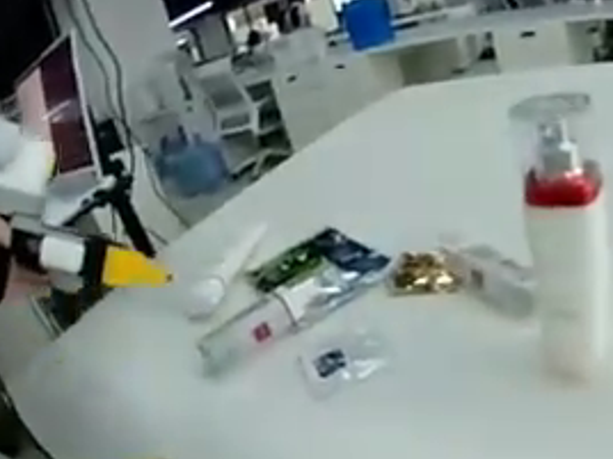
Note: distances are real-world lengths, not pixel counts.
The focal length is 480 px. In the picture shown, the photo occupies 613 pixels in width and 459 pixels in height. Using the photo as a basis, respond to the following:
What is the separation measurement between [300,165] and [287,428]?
623mm

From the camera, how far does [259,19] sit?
16.969ft

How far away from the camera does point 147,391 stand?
41.0 cm

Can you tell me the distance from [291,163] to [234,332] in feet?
1.848

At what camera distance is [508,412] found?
24.9 cm

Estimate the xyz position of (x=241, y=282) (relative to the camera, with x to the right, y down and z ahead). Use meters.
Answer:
(-0.075, 0.058, 0.538)

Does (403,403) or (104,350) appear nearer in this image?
(403,403)

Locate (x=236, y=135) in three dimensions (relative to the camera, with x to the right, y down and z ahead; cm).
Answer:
(-55.1, -71.7, 363.8)

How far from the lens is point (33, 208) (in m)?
0.333

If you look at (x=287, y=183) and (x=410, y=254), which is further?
(x=287, y=183)

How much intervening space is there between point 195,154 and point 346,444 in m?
3.547

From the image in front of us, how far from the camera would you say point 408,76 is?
118.39 inches

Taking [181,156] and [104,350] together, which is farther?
[181,156]

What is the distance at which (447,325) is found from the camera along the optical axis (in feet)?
1.124

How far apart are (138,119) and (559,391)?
465.0cm

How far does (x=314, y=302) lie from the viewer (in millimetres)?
428

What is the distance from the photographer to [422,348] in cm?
33.2

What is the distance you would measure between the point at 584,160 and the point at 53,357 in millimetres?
615

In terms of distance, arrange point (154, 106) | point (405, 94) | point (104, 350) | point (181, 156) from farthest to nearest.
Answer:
point (154, 106) → point (181, 156) → point (405, 94) → point (104, 350)

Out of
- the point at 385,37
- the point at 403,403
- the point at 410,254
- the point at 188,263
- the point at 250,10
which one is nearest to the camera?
the point at 403,403

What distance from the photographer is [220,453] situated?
309 mm

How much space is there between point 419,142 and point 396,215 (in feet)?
0.869

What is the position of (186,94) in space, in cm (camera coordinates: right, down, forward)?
(-105.1, -113.4, 389.6)
